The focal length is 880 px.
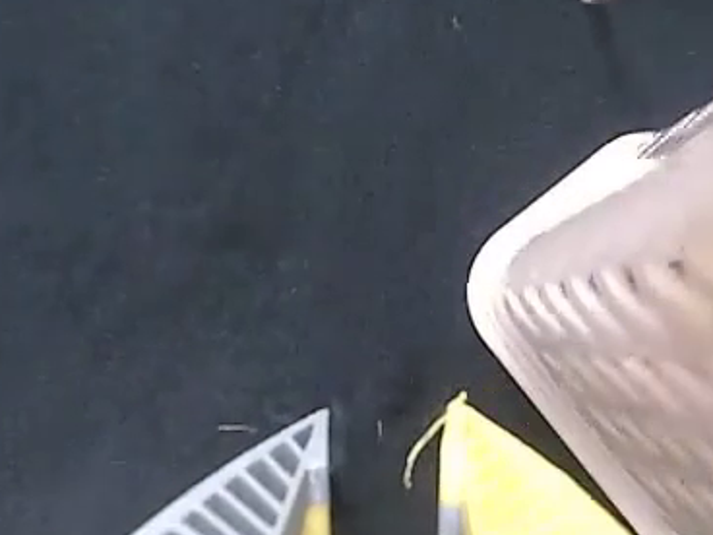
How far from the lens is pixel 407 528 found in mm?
218

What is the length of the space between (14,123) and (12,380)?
0.205ft

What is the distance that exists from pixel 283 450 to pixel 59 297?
11.0 centimetres

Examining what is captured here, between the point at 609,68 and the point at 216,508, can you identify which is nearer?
the point at 216,508

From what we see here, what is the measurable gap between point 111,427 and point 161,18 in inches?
4.03

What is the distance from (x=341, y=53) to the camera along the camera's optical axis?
23.0 centimetres

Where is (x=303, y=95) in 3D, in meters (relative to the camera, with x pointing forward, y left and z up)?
(0.228, 0.014, 0.044)

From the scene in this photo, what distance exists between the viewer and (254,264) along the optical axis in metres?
0.22

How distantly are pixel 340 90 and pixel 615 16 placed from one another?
0.255 feet

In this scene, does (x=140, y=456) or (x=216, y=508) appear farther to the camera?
(x=140, y=456)

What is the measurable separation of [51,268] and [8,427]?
3.9 centimetres

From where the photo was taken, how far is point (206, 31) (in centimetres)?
22.7

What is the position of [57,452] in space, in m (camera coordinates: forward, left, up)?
(0.212, 0.072, -0.044)

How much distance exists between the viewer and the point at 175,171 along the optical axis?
0.731ft

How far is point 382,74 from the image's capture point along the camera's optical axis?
0.23 metres

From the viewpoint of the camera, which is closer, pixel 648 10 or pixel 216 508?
pixel 216 508

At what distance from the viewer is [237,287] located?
0.725 ft

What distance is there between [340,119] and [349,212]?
2.4 centimetres

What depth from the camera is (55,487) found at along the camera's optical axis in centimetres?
21.1

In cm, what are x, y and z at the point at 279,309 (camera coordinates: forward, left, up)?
(22.1, 1.9, -1.1)

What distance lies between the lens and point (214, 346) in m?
0.22
